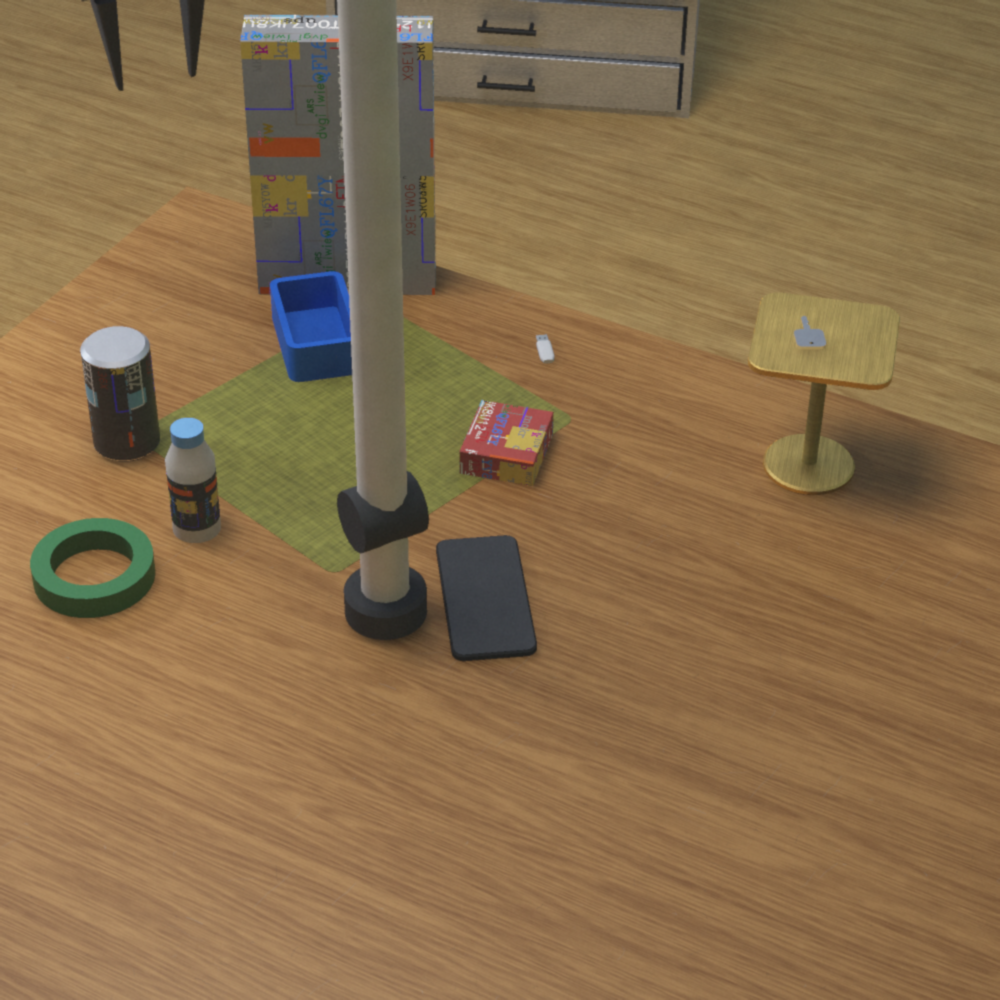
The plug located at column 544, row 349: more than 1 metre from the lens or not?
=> Yes.
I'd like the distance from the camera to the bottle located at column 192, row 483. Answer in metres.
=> 2.06 metres.
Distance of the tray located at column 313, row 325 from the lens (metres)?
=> 2.37 metres.
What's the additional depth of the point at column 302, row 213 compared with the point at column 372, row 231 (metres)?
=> 0.61 metres.
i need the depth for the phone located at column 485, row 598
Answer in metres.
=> 2.04 metres.
